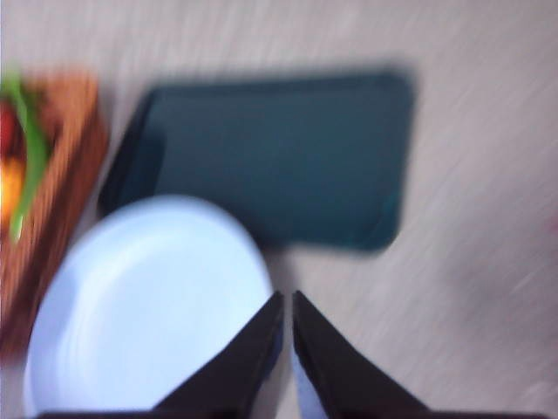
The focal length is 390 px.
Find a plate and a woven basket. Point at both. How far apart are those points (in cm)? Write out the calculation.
Plate: pixel (166, 279), depth ≈ 30.8 cm
Woven basket: pixel (30, 261), depth ≈ 30.5 cm
Difference across the image ≈ 10.5 cm
Depth difference = 30.8 - 30.5 = 0.3 cm
Straight-line distance = √(difference across the image² + depth difference²) = √(10.5² + 0.3²) = 10.5 cm
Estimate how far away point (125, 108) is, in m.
0.40
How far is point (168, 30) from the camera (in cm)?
43.3
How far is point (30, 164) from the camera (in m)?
0.35
